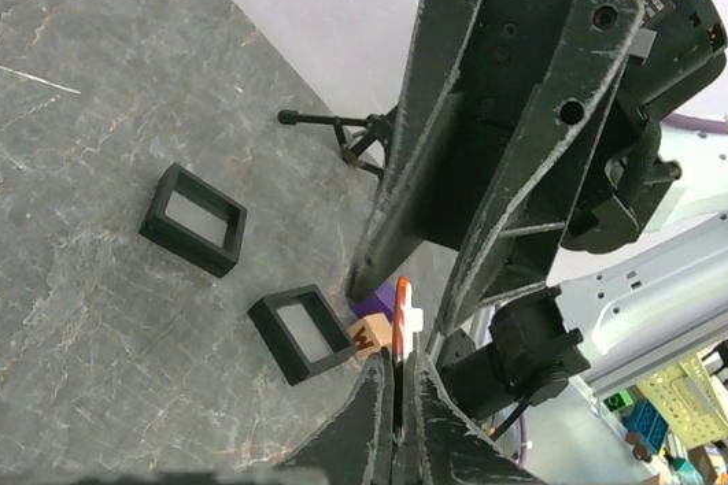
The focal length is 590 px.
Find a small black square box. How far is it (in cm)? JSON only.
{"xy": [195, 219], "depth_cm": 45.8}
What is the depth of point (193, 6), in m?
0.65
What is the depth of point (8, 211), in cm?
35.2
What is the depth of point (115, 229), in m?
0.41
